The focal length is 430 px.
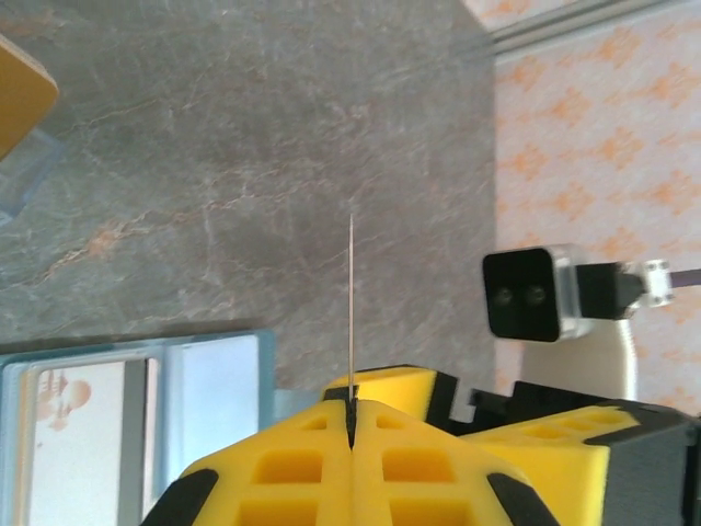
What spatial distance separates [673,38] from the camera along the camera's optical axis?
568mm

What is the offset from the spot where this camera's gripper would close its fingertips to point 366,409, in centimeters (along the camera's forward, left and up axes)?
(-0.9, -0.3, 0.6)

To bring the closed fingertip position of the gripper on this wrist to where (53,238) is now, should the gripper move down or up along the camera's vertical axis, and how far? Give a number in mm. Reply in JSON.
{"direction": "up", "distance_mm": 47}

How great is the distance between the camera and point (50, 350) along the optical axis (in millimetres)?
195

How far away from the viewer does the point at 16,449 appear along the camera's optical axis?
0.179 metres

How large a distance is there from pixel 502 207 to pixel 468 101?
0.197m

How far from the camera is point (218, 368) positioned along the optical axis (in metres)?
0.257

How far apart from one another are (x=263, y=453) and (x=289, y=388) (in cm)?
25.5

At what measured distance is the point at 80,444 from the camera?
197 millimetres

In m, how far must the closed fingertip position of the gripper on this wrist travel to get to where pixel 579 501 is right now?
0.056

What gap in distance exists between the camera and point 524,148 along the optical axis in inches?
26.82

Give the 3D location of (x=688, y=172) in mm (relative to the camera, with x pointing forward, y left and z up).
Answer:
(553, -445, 118)

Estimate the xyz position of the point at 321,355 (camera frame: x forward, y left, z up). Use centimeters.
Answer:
(34.3, 1.9, -7.3)

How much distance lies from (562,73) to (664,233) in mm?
280

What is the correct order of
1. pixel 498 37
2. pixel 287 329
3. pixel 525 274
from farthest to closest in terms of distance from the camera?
1. pixel 498 37
2. pixel 287 329
3. pixel 525 274

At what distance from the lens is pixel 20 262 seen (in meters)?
0.189

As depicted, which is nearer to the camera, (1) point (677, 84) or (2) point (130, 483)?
(2) point (130, 483)

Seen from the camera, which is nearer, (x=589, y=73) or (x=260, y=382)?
(x=260, y=382)

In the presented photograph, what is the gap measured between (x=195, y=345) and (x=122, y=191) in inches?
3.64

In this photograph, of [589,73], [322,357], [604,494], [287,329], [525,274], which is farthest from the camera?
[589,73]

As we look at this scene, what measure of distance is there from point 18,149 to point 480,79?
0.583 meters

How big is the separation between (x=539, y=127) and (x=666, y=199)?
20.5cm

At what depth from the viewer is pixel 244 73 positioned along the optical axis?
0.286 meters

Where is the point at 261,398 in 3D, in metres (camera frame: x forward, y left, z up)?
(0.284, 0.055, -0.089)

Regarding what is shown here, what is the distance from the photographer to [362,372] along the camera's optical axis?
204 mm

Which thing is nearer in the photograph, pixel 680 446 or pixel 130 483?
pixel 680 446

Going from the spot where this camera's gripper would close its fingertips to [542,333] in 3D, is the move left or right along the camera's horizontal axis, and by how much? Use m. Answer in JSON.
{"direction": "right", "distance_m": 0.083}
